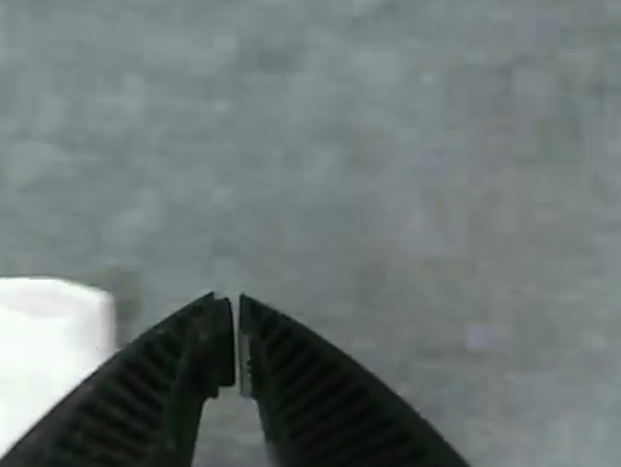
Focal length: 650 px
**Question:** Say how far point (156, 104) is from point (411, 62). Give it in millimeters. Format: JSON
**Answer:** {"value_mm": 55}

**Question:** Is point (578, 72) at less than 300 mm from the camera? Format: JSON
**Answer:** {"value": true}

**Question:** Q: distance between point (598, 450) and point (578, 72), in millimeters? Format: JSON
**Answer:** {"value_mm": 104}

